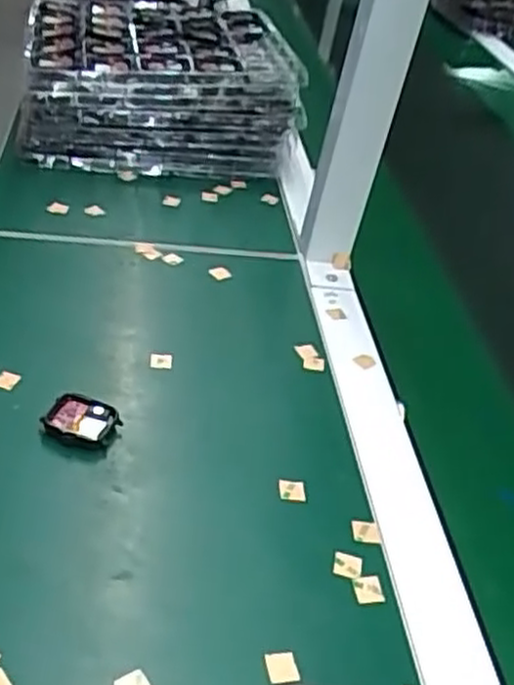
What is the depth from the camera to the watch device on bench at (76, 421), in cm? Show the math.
Edge pixels: (47, 411), (115, 433)
True size across the view ≈ 4.8 cm
Size in pixels = √((115 - 47)² + (433 - 411)²) = 71 px
Focal length ≈ 780 px
Distance = focal length · true size / size in pixels = 780 · 4.8 / 71 = 52.7 cm
